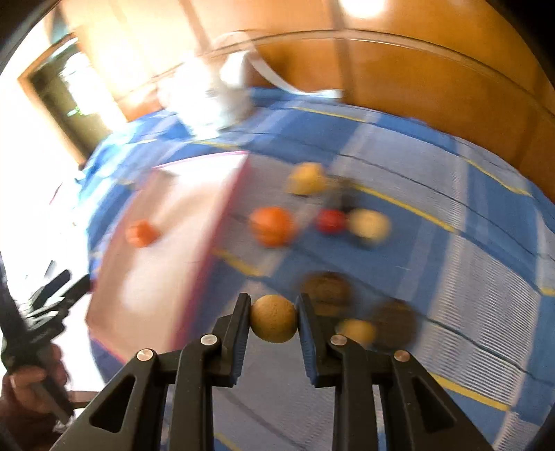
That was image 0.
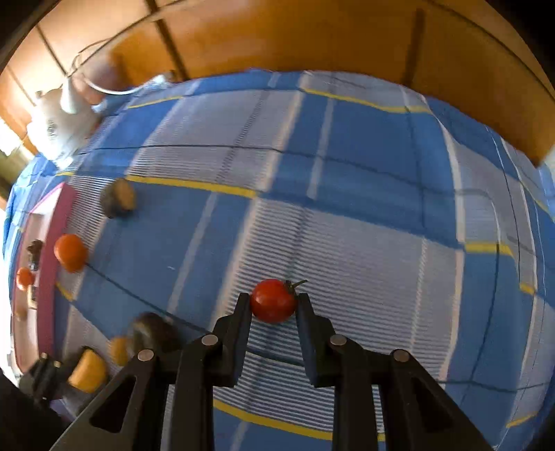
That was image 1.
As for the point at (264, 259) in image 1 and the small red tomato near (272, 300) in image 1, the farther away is the point at (264, 259) in image 1.
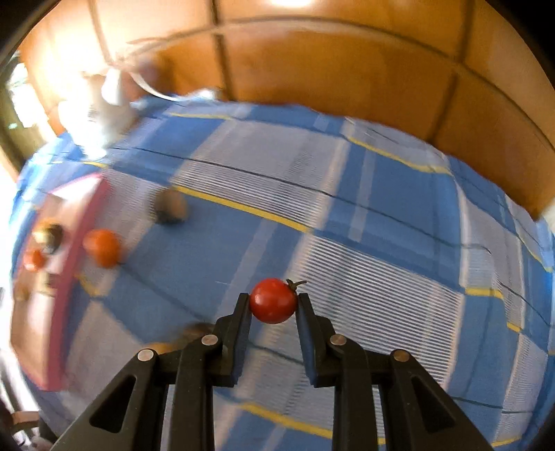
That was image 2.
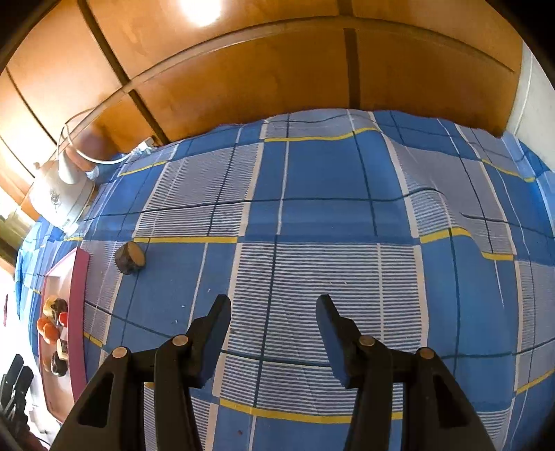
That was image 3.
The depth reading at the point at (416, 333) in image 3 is 13.3 cm.
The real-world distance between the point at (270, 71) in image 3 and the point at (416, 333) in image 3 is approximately 38.2 cm.
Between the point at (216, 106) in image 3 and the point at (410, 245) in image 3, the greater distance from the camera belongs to the point at (216, 106) in image 3.
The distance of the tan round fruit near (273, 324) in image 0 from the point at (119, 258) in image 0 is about 30.0 cm.
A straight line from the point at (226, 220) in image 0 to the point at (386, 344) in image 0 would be 21.2 cm long.
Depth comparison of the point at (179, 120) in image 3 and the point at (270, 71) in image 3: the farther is the point at (179, 120) in image 3.
